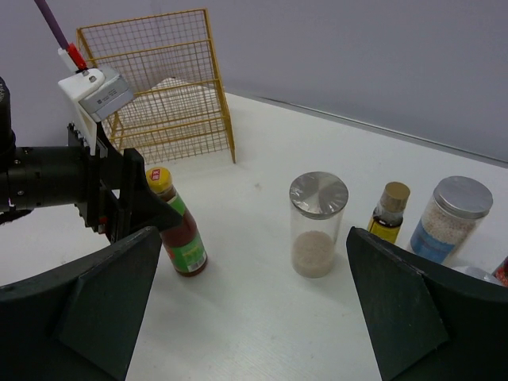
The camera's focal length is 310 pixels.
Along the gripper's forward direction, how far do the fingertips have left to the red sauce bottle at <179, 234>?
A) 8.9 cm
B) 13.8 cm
B) 13.8 cm
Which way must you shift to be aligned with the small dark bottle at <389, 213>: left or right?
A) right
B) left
A) right
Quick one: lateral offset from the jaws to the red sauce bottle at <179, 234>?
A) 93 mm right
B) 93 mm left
B) 93 mm left
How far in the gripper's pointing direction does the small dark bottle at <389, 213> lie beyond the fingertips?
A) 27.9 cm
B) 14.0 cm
B) 14.0 cm
